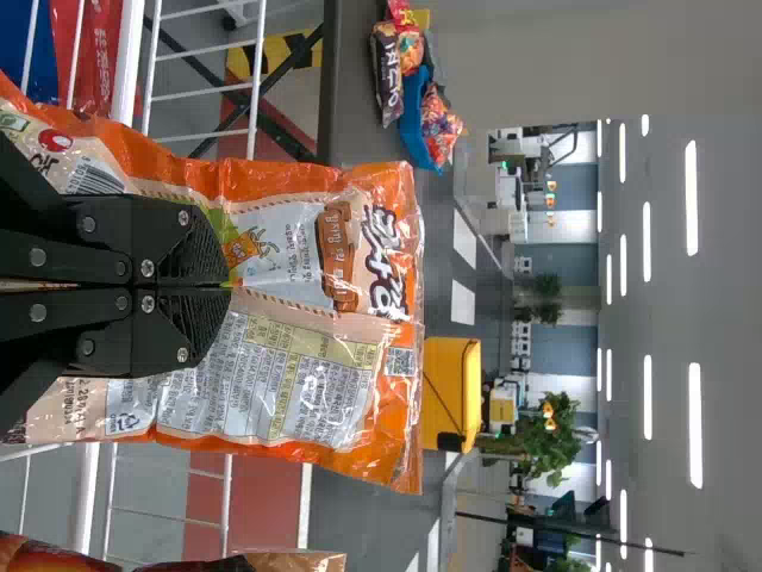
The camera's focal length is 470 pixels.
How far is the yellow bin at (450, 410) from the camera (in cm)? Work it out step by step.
Physical size ≈ 74.5 cm
Edge pixels: (451, 337), (451, 449)
Size in the image = 449 - 337 = 112 px
Distance = focal length × physical size / size in the image = 470 × 74.5 / 112 = 312.6 cm
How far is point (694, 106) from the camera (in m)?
1.81
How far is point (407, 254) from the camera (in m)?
0.21
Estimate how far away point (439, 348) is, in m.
3.19
